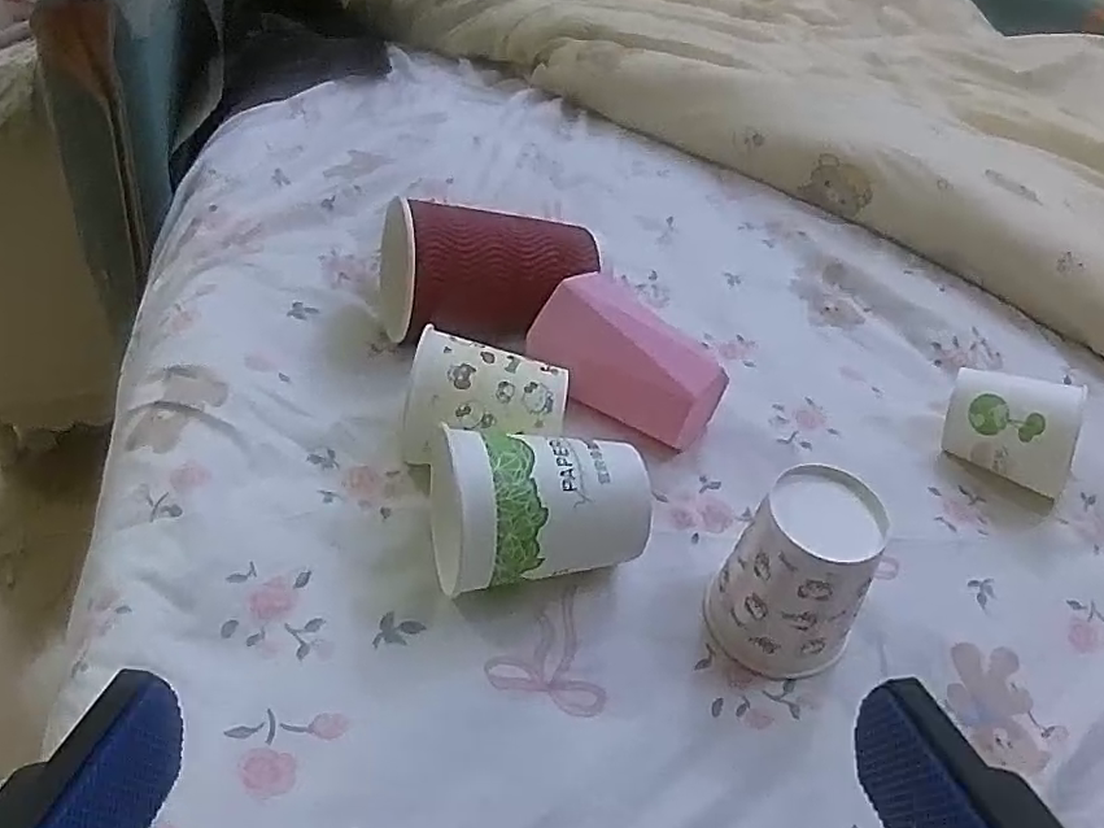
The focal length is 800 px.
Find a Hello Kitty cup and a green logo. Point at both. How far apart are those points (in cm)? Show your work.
Hello Kitty cup: at (788, 589), depth ≈ 29.2 cm
Green logo: at (522, 513), depth ≈ 30.1 cm
Difference in the image plane ≈ 10.7 cm
Depth difference = 30.1 - 29.2 = 0.9 cm
Straight-line distance = √(difference in the image plane² + depth difference²) = √(10.7² + 0.9²) = 10.7 cm
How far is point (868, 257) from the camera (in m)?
0.57
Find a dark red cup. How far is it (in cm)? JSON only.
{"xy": [471, 273], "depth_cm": 42.5}
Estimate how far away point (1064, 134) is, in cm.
64.7
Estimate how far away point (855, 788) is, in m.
0.27
